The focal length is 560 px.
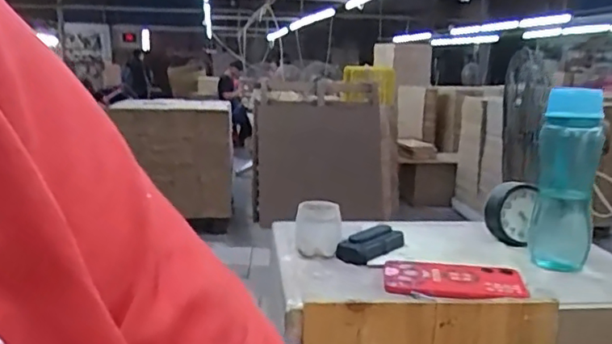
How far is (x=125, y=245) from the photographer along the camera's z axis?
0.19 metres

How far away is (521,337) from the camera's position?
62.0 cm

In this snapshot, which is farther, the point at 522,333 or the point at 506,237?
the point at 506,237

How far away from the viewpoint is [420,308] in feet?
2.00

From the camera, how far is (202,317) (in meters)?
0.20

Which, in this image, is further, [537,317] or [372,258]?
[372,258]

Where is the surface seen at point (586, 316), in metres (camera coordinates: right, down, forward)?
(0.324, 0.167, 0.650)

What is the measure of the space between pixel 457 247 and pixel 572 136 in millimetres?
224

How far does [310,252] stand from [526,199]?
13.46 inches

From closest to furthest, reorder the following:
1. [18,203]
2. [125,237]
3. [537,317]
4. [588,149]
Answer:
[18,203] → [125,237] → [537,317] → [588,149]

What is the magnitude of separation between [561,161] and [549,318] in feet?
0.87

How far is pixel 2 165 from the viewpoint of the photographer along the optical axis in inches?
5.96

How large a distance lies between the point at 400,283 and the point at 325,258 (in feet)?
0.42

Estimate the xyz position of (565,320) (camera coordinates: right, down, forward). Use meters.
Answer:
(0.303, 0.173, 0.657)

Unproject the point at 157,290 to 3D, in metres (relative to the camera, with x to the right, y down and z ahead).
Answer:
(-0.051, 0.040, 0.191)

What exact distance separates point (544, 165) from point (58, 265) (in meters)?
0.78

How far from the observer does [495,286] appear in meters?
0.66

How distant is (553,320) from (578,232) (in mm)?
293

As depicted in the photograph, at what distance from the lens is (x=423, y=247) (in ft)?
2.76

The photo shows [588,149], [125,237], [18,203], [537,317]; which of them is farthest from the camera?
[588,149]

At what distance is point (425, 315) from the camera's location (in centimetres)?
61.6

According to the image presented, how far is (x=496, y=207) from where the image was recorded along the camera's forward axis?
2.804 ft

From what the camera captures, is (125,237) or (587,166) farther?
(587,166)
